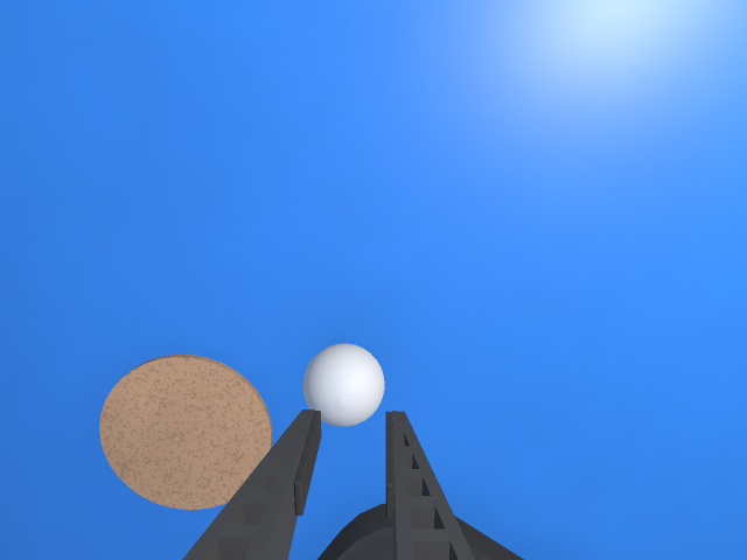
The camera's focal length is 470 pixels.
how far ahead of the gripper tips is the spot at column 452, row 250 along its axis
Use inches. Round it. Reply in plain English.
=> The approach depth from the fingertips to the spot at column 452, row 250 is about 4 inches.
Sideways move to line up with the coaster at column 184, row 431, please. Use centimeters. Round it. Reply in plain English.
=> Relative to the jaws, the side-to-side position of the coaster at column 184, row 431 is 10 centimeters to the left.
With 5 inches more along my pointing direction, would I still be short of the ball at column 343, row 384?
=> no
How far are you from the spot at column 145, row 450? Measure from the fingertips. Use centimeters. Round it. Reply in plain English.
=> The gap between the jaw tips and the spot at column 145, row 450 is about 16 centimeters.
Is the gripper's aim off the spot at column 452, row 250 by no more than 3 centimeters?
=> no
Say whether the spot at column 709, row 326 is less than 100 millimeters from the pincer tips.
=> no
